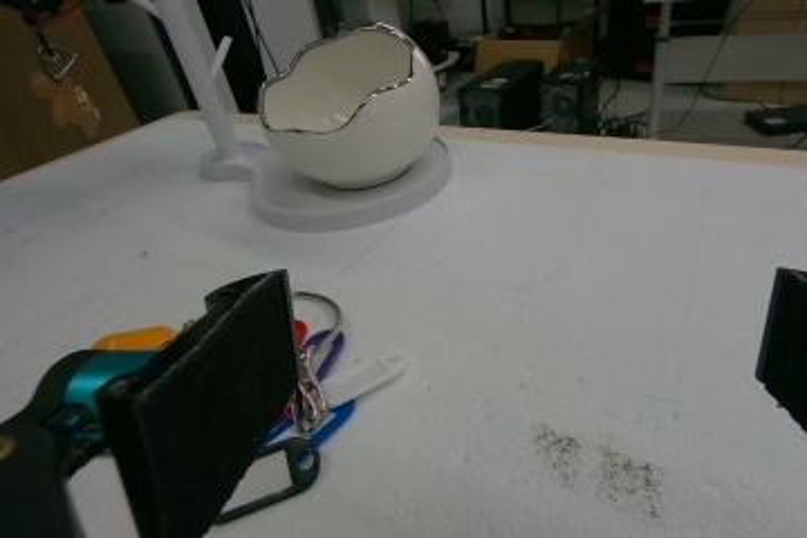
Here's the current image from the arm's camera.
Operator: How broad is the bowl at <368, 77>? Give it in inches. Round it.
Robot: It measures about 5in.
